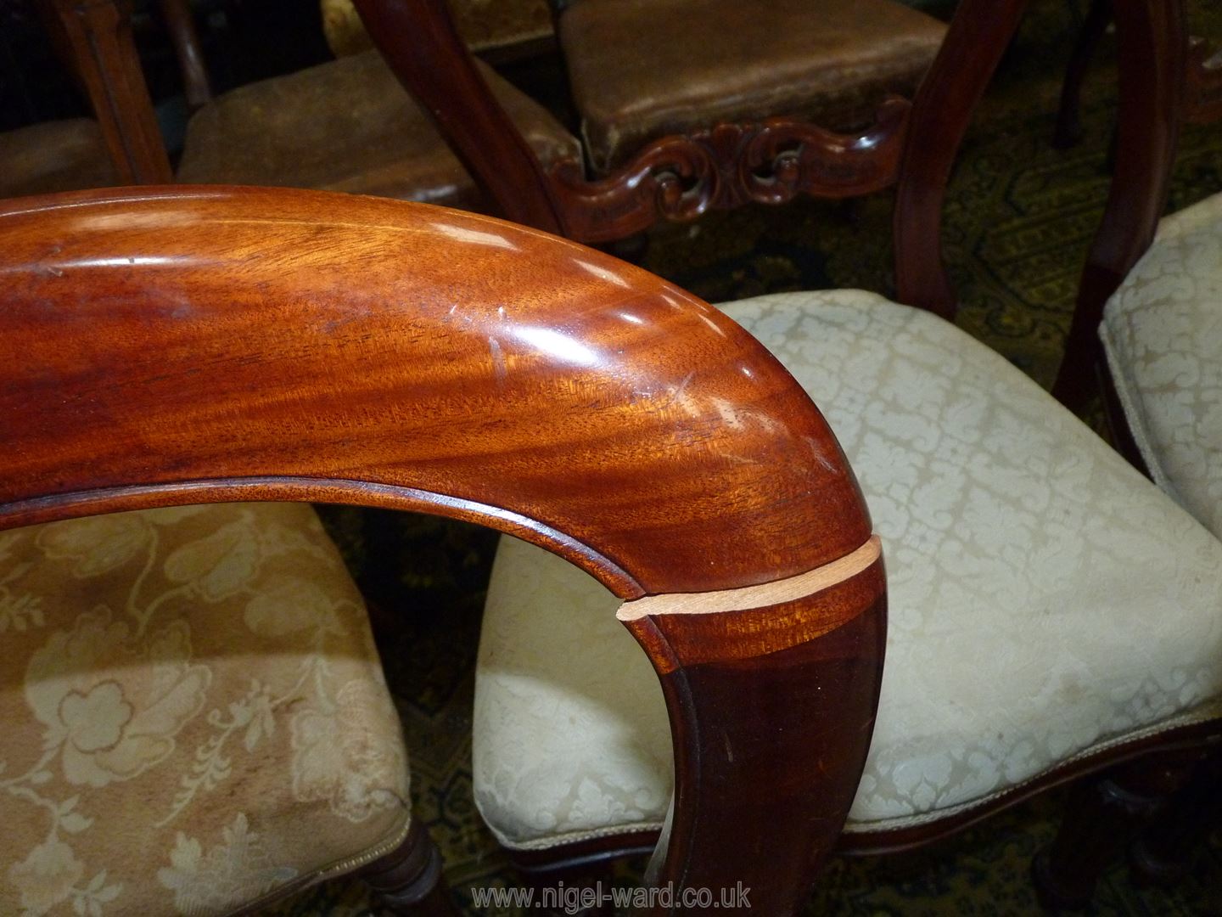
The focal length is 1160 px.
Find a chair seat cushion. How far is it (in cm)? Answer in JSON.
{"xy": [347, 136], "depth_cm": 120.5}
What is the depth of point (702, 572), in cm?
41.0
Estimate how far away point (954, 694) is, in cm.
66.3
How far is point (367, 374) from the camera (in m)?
0.37
